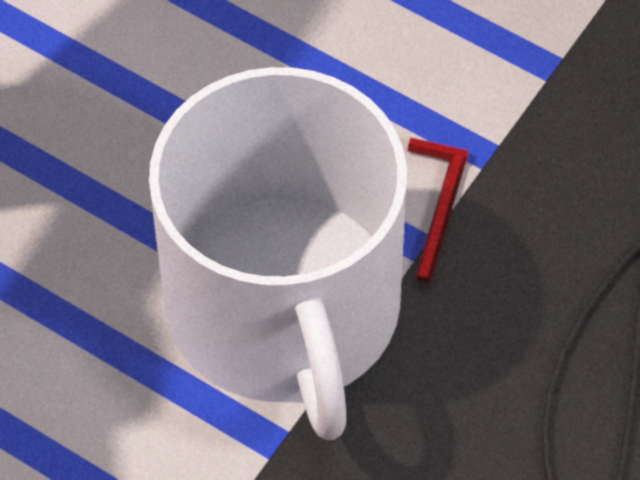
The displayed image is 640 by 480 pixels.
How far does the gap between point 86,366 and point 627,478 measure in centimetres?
20.2

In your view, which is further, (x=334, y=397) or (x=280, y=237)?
(x=280, y=237)

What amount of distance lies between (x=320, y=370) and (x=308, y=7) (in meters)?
0.215

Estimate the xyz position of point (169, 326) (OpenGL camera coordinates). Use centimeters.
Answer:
(-5.6, -3.2, -89.7)

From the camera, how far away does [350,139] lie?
87.4 cm

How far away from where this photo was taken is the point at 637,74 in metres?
0.960

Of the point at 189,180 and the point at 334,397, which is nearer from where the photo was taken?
the point at 334,397

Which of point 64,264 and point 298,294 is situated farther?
point 64,264

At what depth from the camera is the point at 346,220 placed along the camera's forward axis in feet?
3.019

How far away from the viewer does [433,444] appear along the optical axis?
877 millimetres

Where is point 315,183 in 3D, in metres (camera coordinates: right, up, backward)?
(-0.002, 0.021, -0.913)

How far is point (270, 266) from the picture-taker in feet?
2.985

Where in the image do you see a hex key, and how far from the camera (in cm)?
[443, 201], 92.3 cm

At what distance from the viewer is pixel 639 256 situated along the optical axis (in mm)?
917

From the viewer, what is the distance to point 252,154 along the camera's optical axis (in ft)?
2.941

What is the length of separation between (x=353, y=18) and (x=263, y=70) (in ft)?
0.415

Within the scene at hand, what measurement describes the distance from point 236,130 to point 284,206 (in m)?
0.055

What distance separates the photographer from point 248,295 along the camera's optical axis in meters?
0.819
